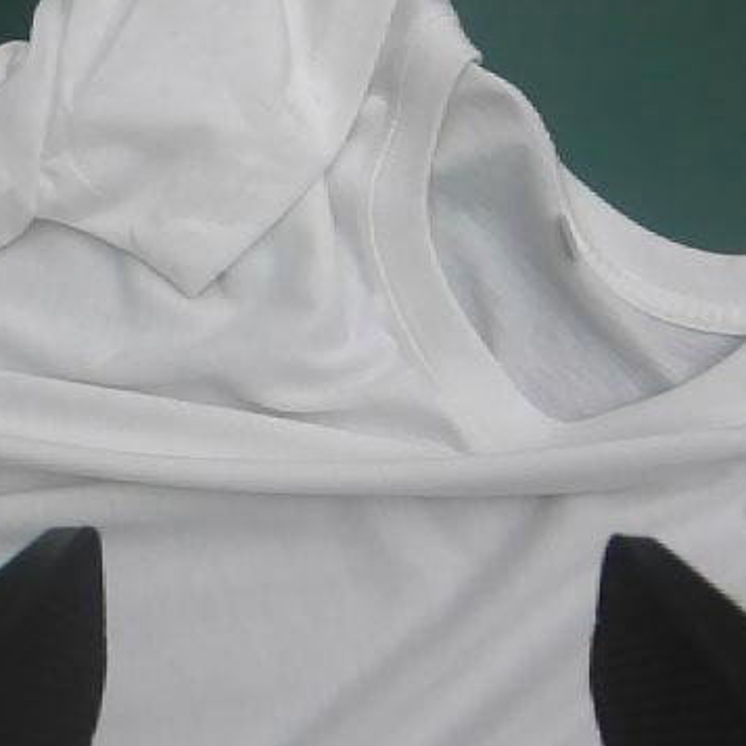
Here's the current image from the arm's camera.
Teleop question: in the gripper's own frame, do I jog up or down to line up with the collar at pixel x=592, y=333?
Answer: down
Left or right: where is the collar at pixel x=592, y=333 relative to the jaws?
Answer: right
